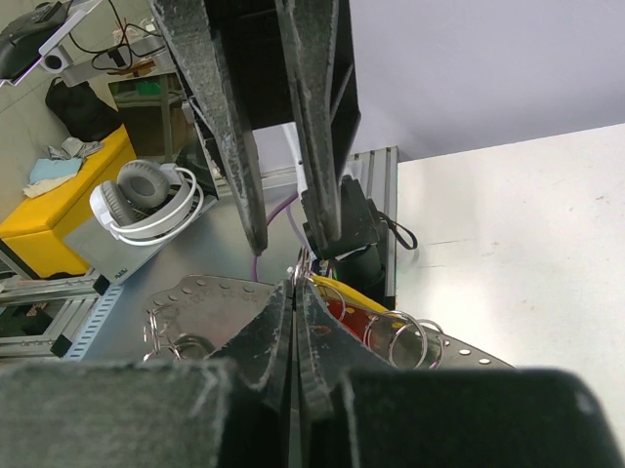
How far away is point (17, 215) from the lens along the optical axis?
226.1 centimetres

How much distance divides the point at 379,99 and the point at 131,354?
1.853 feet

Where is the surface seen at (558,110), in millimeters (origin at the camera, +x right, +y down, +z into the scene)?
(395, -199, 687)

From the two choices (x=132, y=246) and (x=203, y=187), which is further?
(x=203, y=187)

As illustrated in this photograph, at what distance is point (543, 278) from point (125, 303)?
603mm

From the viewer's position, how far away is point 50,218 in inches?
82.09

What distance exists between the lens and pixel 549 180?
0.58 m

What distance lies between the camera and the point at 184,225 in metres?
0.75

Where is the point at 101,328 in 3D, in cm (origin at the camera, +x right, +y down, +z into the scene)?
(-33.4, 14.9, 65.0)

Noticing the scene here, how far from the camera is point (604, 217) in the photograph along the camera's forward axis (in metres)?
0.51

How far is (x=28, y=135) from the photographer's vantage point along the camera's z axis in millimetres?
2430

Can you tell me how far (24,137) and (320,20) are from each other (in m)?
2.88

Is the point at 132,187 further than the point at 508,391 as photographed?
Yes

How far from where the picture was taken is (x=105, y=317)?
66.8cm

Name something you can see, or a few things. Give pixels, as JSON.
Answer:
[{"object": "thin grey perforated band", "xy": [207, 295]}]

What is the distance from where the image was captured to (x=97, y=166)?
7.750 feet

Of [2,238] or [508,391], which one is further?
[2,238]

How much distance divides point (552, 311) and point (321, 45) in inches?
16.37
